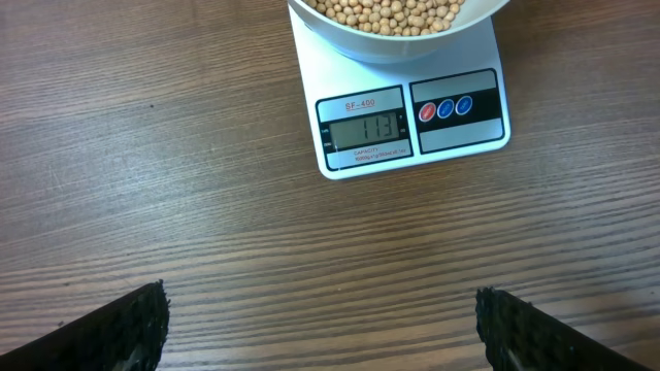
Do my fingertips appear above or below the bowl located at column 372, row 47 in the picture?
below
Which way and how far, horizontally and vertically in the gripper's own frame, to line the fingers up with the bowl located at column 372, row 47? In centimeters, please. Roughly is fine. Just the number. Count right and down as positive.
2, -6
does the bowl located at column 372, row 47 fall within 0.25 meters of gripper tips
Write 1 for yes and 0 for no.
1
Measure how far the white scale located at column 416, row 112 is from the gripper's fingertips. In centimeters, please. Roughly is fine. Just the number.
20
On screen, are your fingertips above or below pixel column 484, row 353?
above
